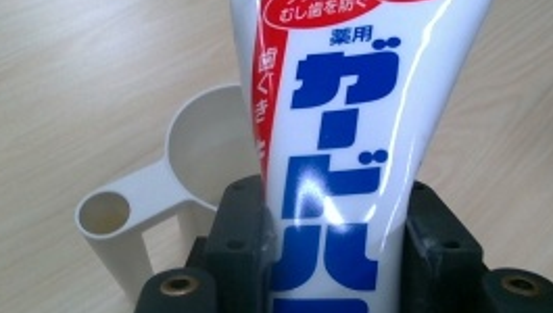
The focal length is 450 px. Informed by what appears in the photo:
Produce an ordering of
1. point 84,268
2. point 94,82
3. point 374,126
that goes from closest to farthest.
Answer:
point 374,126
point 84,268
point 94,82

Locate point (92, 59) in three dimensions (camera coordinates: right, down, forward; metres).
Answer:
(-0.142, -0.074, 0.355)

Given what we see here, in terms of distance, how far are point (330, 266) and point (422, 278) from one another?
0.054ft

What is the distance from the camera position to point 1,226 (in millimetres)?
271

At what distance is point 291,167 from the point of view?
0.086 m

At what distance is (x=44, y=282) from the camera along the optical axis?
25.5 centimetres

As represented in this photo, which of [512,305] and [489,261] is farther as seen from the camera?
[489,261]

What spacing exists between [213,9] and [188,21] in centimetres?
2.8

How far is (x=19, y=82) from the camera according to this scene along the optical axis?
335mm

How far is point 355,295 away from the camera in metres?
0.082

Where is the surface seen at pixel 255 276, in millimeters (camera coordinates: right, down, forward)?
(-3, 20, 75)

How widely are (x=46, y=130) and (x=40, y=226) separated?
0.074 metres

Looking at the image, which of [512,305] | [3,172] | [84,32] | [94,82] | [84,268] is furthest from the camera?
[84,32]

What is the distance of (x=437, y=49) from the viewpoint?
8.5 centimetres

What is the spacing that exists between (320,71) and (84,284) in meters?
0.226

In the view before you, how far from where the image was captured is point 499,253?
11.80 inches

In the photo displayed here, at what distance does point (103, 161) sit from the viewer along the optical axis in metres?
0.305

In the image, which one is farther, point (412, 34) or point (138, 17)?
point (138, 17)

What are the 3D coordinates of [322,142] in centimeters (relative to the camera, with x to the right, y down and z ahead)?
(0.9, -0.2, 8.6)

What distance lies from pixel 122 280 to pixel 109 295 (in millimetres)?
52

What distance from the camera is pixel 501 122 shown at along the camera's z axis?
37.0 centimetres
